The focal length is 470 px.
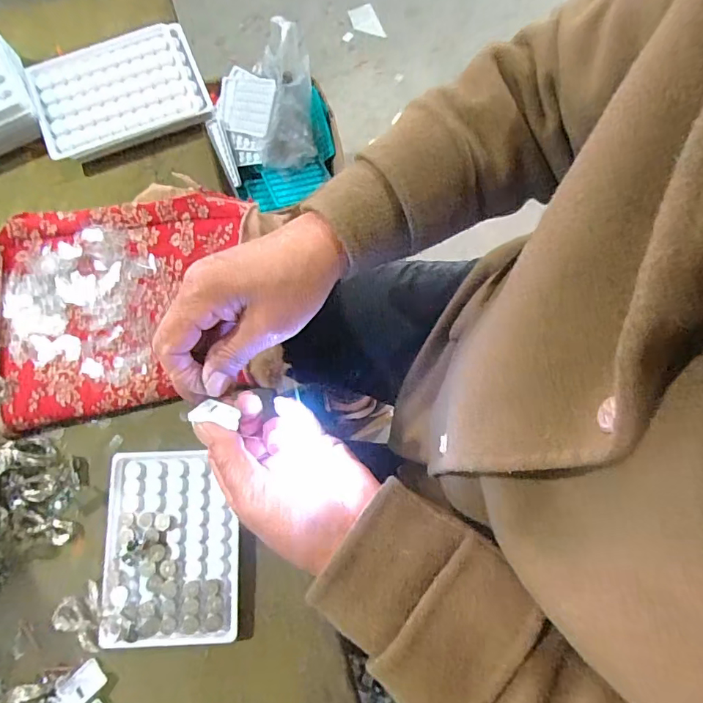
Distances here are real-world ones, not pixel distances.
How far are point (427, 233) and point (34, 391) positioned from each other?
1.000ft

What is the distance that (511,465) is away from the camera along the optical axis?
0.215 meters

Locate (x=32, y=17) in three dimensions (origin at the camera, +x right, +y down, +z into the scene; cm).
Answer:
(-95.8, -100.6, 141.8)

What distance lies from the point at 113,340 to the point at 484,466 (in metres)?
0.292

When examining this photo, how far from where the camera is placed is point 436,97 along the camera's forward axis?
28.7cm

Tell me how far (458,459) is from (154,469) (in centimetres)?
23.2

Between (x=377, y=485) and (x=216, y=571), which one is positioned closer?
(x=377, y=485)

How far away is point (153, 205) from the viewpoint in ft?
1.238

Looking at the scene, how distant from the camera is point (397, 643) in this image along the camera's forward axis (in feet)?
0.756

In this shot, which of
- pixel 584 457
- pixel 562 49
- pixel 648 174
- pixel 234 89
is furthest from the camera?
pixel 234 89

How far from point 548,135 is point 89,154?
0.359m

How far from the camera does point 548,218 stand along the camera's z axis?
0.203m

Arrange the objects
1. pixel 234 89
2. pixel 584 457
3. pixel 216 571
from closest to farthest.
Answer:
pixel 584 457 → pixel 216 571 → pixel 234 89

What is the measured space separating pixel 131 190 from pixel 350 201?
24.1cm

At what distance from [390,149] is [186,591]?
1.055 feet

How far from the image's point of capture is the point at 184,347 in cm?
26.6

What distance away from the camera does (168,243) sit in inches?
14.83

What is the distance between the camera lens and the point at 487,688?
22.3cm

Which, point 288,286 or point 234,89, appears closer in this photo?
point 288,286

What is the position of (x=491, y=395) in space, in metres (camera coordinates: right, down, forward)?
(0.068, 0.021, 0.225)

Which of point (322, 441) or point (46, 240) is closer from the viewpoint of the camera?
point (322, 441)

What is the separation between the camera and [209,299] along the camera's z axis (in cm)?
25.5

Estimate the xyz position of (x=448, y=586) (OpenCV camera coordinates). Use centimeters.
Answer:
(5.0, 12.0, 23.8)
